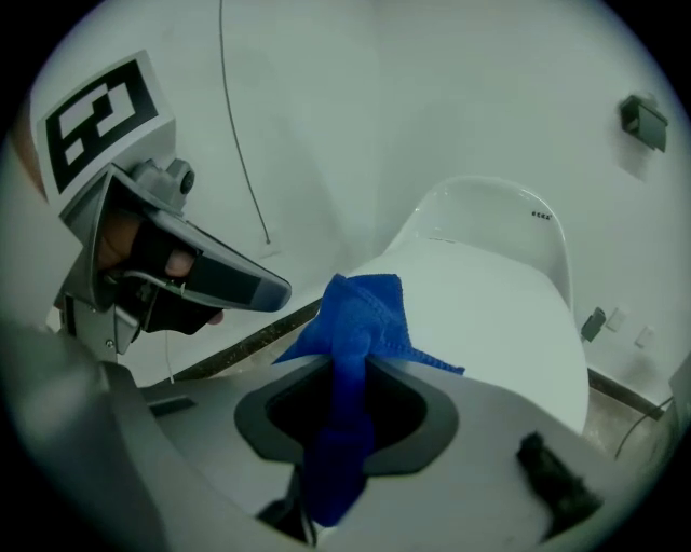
**Please compare the point at (473, 184) and the point at (262, 193) and say which is nearer to the camera. Answer in a sentence.**
Of the point at (262, 193) and the point at (473, 184), the one nearer the lens is the point at (473, 184).

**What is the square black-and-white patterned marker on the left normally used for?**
Tracking position with a camera

**what depth is the point at (410, 225) at
Answer in a sentence.**
The distance between the lens and the point at (410, 225) is 384mm.

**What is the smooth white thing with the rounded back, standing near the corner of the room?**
It is a white chair.

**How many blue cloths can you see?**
There is one blue cloth.

**How far away does the point at (298, 242) sit from the point where this was shot? Answer in a sentence.**
Measured from the camera, the point at (298, 242) is 639mm away.

**How far away does the cloth near (356, 334) sit from the point where this was shot? Answer in a sentence.**
Seen from the camera, the cloth near (356, 334) lies at a depth of 104mm.

